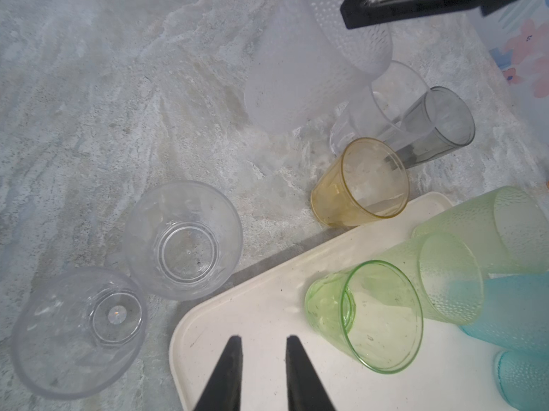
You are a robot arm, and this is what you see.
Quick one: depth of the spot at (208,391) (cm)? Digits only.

6

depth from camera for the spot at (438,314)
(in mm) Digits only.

193

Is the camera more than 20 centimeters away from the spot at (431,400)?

Yes

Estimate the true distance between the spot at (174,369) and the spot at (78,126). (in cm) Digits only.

23

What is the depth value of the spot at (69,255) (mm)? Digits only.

193

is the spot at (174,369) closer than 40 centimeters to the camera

Yes

